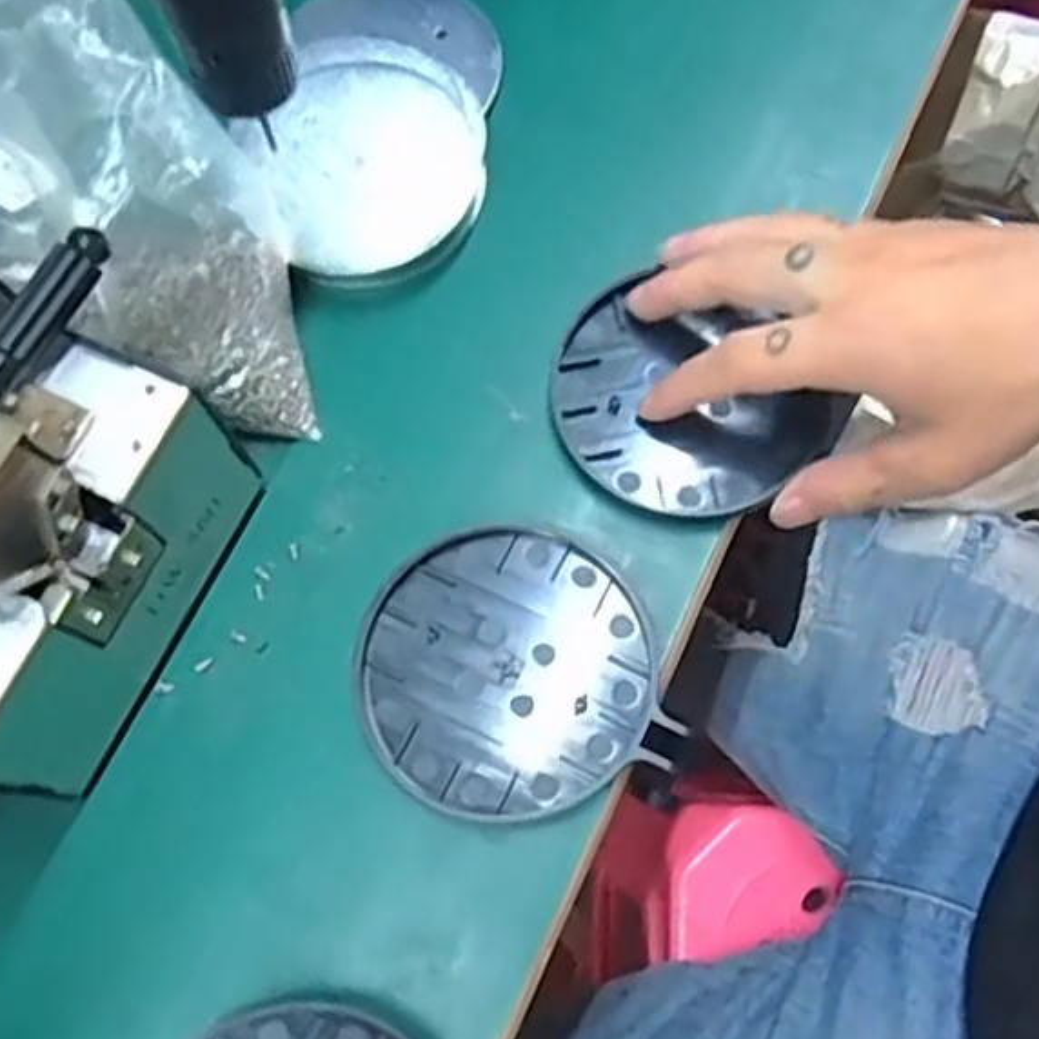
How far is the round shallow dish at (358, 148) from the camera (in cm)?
40.8
